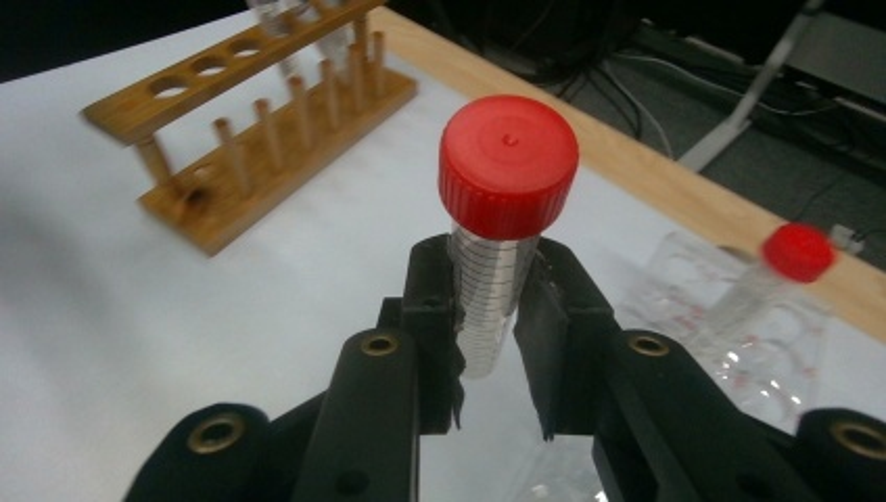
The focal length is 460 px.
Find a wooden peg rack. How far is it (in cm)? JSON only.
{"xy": [214, 197], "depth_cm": 30.8}
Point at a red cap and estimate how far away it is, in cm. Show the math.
Location: (508, 145)
Endpoints: (508, 97), (508, 239)
Apparent size = 239 - 97 = 142 px
Actual size: about 1.8 cm
Depth = focal length * actual size / apparent size = 460 * 1.8 / 142 = 5.8 cm
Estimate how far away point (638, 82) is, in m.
1.68
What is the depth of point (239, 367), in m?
0.25
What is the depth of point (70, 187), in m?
0.33
